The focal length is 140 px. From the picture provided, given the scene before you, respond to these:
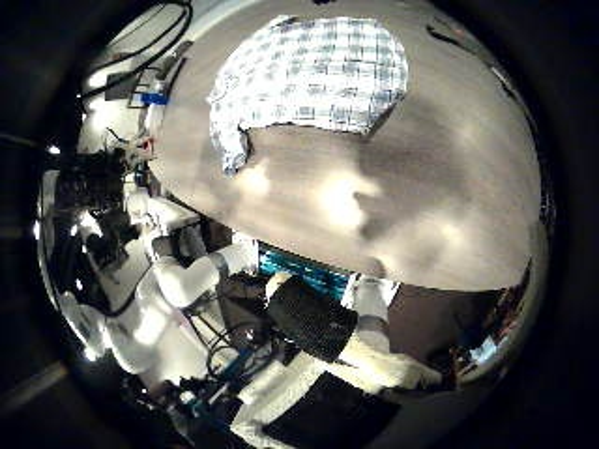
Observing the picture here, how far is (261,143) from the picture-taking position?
0.306m

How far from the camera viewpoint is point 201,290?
1.044ft

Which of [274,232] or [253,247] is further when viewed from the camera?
[253,247]

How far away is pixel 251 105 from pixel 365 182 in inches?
12.37

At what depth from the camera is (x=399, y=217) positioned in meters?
0.217

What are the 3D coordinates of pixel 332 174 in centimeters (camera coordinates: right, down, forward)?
(7.1, -8.7, 25.5)

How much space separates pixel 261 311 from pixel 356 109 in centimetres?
59.9

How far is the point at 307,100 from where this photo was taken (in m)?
0.215

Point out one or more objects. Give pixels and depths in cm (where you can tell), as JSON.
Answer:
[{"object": "checked shirt", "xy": [309, 85]}, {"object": "bench", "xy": [412, 188], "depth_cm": 19.6}]

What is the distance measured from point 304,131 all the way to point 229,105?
265 millimetres

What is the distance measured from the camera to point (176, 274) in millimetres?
282

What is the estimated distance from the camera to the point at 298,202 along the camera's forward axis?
299mm

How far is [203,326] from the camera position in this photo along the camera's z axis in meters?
3.033

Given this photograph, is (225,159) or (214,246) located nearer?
(225,159)

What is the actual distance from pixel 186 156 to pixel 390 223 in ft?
2.389

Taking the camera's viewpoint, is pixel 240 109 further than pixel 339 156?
Yes

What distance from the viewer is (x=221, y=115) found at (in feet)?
1.089

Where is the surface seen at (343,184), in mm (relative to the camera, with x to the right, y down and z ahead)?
(91, -68, 250)
